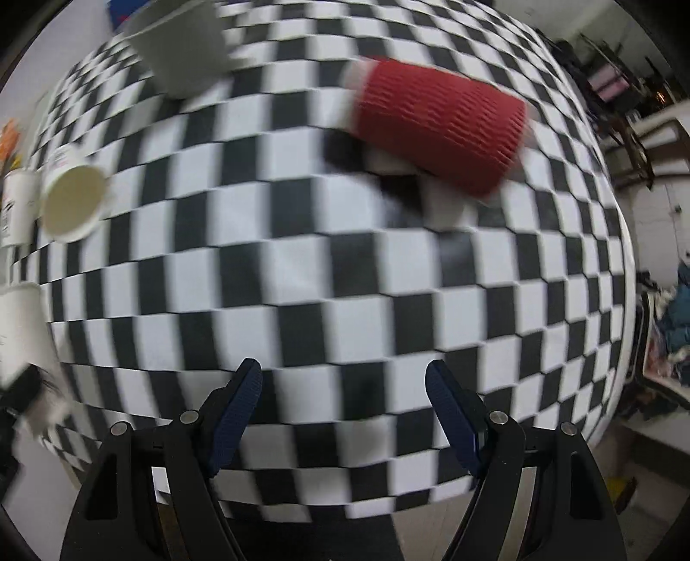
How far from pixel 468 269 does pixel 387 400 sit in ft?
0.33

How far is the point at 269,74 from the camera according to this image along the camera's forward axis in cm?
14.6

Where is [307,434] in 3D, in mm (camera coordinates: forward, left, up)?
(154, 23, -91)

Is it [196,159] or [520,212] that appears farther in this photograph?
[520,212]

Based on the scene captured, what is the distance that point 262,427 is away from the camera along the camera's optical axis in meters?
0.15

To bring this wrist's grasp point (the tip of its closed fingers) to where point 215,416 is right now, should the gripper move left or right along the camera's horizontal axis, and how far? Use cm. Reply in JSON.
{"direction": "left", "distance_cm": 4.2}

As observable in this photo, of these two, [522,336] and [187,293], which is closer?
[187,293]

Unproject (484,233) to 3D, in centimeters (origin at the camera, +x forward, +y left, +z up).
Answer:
(16.2, -9.8, 4.1)

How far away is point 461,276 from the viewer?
0.528 feet

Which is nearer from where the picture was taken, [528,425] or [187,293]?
[187,293]

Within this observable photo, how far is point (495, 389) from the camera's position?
0.17m

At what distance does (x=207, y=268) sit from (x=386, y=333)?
0.381 feet

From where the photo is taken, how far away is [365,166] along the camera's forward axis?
15.4cm

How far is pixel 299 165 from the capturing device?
0.493 ft

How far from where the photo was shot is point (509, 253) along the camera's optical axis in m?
0.16

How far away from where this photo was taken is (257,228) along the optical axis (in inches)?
5.87

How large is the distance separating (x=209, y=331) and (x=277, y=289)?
51 millimetres

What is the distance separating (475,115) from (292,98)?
0.12 meters

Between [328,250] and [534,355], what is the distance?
0.587 ft

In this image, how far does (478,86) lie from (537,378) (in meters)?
0.21

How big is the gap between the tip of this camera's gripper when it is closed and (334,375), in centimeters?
2.9

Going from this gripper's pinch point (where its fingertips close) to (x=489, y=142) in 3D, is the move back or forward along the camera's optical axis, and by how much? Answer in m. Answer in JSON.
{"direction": "back", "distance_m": 0.025}

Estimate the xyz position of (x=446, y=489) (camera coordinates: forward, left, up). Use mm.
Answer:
(165, -86, -162)

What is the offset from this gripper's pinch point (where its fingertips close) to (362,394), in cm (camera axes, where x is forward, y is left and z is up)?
(2.7, -1.1, -2.6)

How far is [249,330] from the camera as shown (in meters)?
0.15
